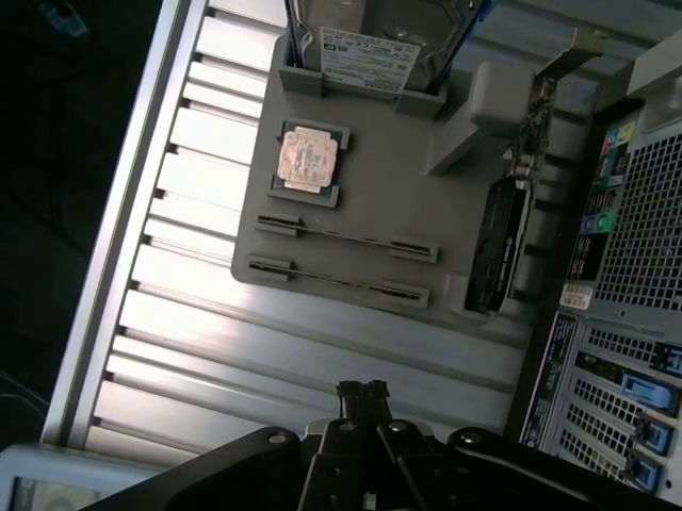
### Depth estimate for the point at (x=26, y=322), please. Report lengths in centimeters.
roughly 115.2 cm

### Camera-to-point at (x=41, y=142) range? Report lengths in centimeters.
roughly 112.0 cm

### What distance is the point at (x=346, y=149) from the camera at? Report lengths in centimeters.
roughly 33.7 cm

### Which is the far one, the point at (x=509, y=308) or the point at (x=404, y=22)?
the point at (x=509, y=308)

### Find the distance between the point at (x=174, y=73) and the camera. Report lengths in centimeters.
roughly 35.1 cm

### Find the distance between the point at (x=364, y=216) and the camera. Report lengths in centimeters.
roughly 34.3 cm

